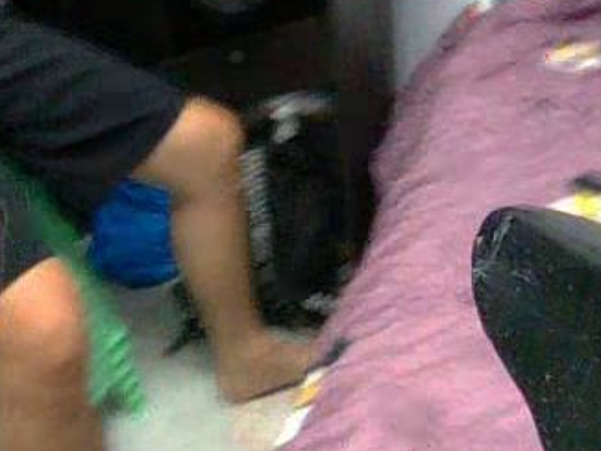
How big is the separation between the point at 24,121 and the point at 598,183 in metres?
0.672

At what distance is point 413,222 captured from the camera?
87.5 cm

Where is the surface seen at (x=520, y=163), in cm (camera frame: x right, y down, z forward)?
(26.1, -7.6, 94.9)

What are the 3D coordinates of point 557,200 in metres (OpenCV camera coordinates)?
(0.278, -0.029, 0.873)

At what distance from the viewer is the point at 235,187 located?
104.8cm

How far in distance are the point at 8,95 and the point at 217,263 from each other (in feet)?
1.265

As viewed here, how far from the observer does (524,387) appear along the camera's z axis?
0.099m

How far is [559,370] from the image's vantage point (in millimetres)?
90

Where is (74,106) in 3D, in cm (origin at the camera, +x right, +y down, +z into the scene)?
(-28.1, -14.8, 90.5)

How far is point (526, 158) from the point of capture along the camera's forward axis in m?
0.956

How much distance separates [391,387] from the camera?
65.9cm

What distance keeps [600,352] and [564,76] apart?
1.132 m

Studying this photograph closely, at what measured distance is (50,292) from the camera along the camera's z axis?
0.743 metres

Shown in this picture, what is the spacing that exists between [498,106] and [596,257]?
1.035 metres

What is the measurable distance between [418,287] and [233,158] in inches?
13.82

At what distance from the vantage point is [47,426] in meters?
0.773

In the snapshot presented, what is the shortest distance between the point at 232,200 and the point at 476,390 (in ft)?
1.629

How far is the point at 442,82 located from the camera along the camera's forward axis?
119.7 cm
